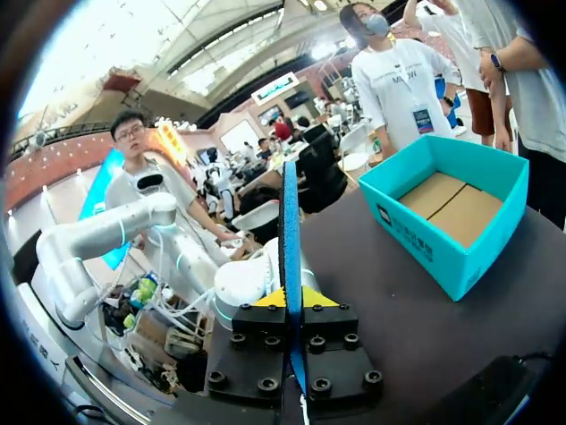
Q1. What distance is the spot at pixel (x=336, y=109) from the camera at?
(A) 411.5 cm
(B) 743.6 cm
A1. A

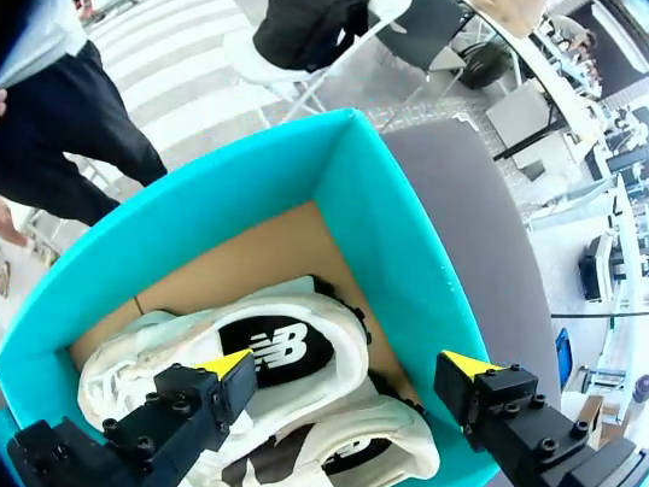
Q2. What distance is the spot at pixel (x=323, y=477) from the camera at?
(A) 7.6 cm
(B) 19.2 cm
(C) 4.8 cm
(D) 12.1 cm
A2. D

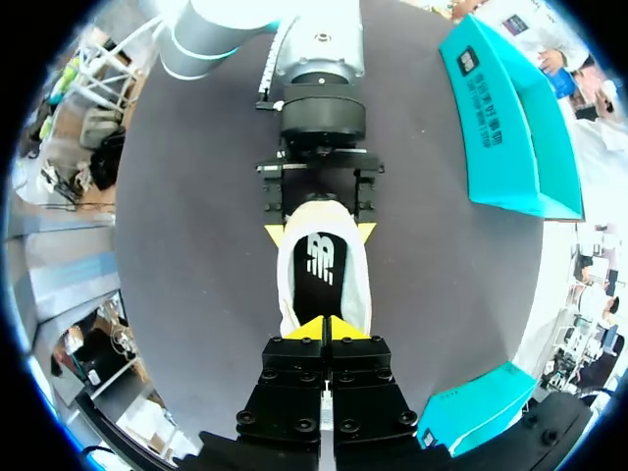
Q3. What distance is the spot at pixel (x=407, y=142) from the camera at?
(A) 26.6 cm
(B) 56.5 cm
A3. A

